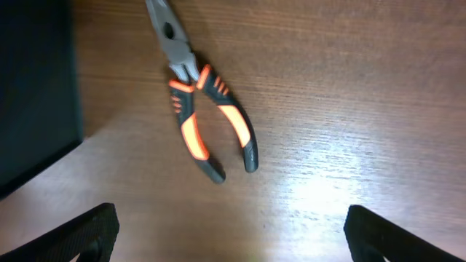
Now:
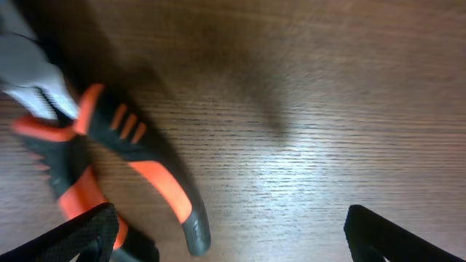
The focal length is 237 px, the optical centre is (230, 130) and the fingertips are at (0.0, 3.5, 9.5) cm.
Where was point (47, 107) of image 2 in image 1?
[185, 74]
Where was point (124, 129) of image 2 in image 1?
[219, 87]
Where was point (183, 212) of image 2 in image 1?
[245, 139]
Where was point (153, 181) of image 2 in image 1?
[229, 119]
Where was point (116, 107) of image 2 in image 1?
[215, 77]
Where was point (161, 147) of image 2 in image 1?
[235, 101]
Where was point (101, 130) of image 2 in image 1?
[209, 86]
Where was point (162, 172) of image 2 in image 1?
[236, 113]
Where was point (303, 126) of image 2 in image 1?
[320, 95]
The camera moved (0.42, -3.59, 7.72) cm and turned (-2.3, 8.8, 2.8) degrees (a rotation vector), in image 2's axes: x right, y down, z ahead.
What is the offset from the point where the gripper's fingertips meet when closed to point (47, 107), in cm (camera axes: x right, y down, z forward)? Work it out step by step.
Same point in image 1: (185, 74)
Lens distortion: small
Without the rotation = (185, 74) rotated by (2.3, -8.8, -2.8) degrees = (142, 64)
Parallax in x = 142 - 47 = 95 px
Pixels from centre = 142 - 230 = -88 px
Depth = (focal length * move right - pixels from centre * move ahead) / parallax = (237 * 0.42 - (-88) * 7.72) / 95 = (99.54 - (-679.36)) / 95 = 778.9 / 95 = 8.2 cm
Right of the camera = (x - centre x) * depth / focal length = (47 - 230) * 8.2 / 237 = -6.3 cm
Down from the camera = (y - centre y) * depth / focal length = (107 - 130) * 8.2 / 237 = -0.8 cm
Offset = (right, down, depth) - fingertips = (-6.3, -0.8, 8.2) - (0.0, 3.5, 9.5) = (-6.3, -4.3, -1.3) cm
If I closed now, would that point be between the fingertips? no
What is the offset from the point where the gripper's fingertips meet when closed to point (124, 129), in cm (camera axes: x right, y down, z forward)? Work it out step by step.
Same point in image 1: (219, 87)
Lens distortion: small
Without the rotation = (219, 87) rotated by (2.3, -8.8, -2.8) degrees = (179, 78)
Parallax in x = 179 - 124 = 55 px
Pixels from centre = 179 - 230 = -51 px
Depth = (focal length * move right - pixels from centre * move ahead) / parallax = (237 * 0.42 - (-51) * 7.72) / 55 = (99.54 - (-393.72)) / 55 = 493.26 / 55 = 9.0 cm
Right of the camera = (x - centre x) * depth / focal length = (124 - 230) * 9.0 / 237 = -4.0 cm
Down from the camera = (y - centre y) * depth / focal length = (129 - 130) * 9.0 / 237 = 0.0 cm
Offset = (right, down, depth) - fingertips = (-4.0, 0.0, 9.0) - (0.0, 3.5, 9.5) = (-4.0, -3.5, -0.5) cm
If I closed now, would that point be between the fingertips? no
